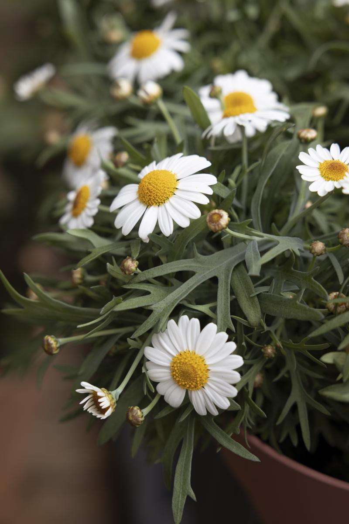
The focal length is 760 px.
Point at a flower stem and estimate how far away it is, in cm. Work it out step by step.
Position in the image: (169, 121)
Edges: (158, 98), (180, 143)
Size in the image = √((180 - 158)² + (143 - 98)²) = 50 px
True size ≈ 2.2 cm
Depth = focal length × true size / size in the image = 760 × 2.2 / 50 = 33.4 cm
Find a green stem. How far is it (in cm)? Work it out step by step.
Position in the image: (94, 335)
Edges: (58, 341), (134, 327)
Size in the image = √((134 - 58)² + (341 - 327)²) = 77 px
True size ≈ 3.0 cm
Depth = focal length × true size / size in the image = 760 × 3.0 / 77 = 29.6 cm
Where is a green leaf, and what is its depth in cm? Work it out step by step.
Position in the image: (226, 439)
Edges: (200, 418), (258, 461)
Size in the image = √((258 - 200)² + (461 - 418)²) = 72 px
True size ≈ 2.7 cm
Depth = focal length × true size / size in the image = 760 × 2.7 / 72 = 28.5 cm
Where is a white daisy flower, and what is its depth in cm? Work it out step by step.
Position in the image: (164, 194)
Edges: (115, 225), (210, 164)
Size in the image = √((210 - 115)² + (225 - 164)²) = 113 px
True size ≈ 4.3 cm
Depth = focal length × true size / size in the image = 760 × 4.3 / 113 = 28.9 cm
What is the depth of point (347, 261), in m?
0.29
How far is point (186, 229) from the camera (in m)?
0.29
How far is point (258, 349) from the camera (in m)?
0.30
